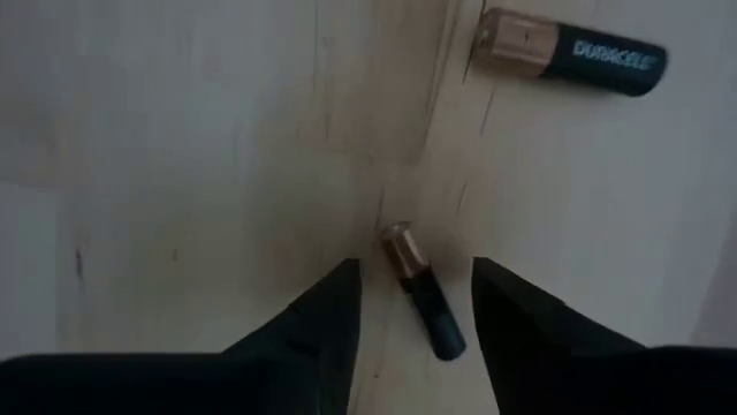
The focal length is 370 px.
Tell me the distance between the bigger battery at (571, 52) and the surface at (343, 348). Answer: Roughly 89 millimetres.
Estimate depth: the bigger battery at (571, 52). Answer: Its depth is about 92 millimetres.
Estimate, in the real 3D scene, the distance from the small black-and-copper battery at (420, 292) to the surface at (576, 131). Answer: I'd say 66 millimetres.
